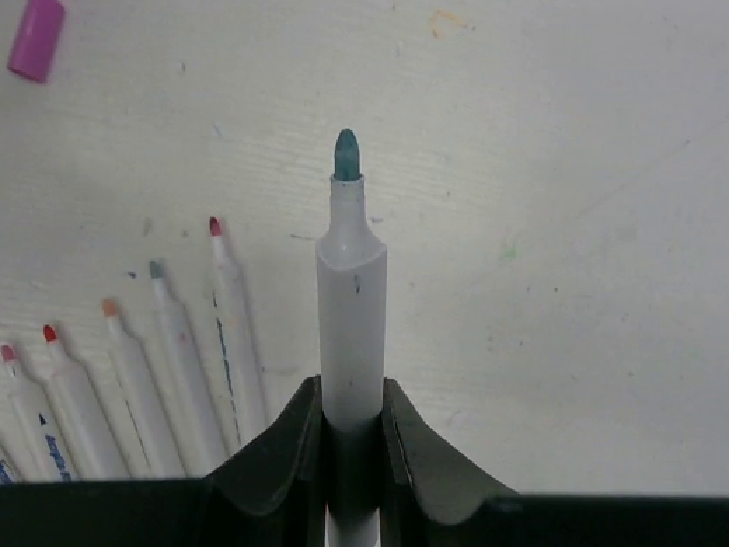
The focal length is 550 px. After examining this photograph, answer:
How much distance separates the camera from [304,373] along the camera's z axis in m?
0.240

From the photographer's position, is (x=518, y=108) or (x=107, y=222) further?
(x=518, y=108)

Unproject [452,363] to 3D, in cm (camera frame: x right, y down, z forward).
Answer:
(4.0, 4.1, 25.0)

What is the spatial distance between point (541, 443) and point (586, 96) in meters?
0.161

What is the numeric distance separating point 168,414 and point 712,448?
0.266 meters

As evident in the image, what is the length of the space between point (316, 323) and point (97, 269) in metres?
0.092

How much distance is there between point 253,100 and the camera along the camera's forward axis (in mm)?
228

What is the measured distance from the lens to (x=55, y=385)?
0.222 meters

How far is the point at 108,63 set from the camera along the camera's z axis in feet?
0.715

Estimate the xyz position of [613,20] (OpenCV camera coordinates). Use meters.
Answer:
(0.110, -0.112, 0.249)

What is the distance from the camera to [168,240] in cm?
22.7

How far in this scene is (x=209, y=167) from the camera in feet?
0.745

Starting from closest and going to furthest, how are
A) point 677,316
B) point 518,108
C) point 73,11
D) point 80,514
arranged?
point 80,514, point 73,11, point 518,108, point 677,316

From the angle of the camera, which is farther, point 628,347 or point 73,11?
point 628,347

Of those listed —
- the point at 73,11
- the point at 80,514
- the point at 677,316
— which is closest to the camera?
the point at 80,514

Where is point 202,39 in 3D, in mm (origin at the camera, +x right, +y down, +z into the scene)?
(-65, -93, 223)

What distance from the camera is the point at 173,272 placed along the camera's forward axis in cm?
22.8

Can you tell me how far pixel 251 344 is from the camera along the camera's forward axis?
23.5cm

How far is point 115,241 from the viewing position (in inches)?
8.79

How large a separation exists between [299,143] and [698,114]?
0.185 metres

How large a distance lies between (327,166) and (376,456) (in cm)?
14.8

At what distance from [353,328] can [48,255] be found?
174 millimetres
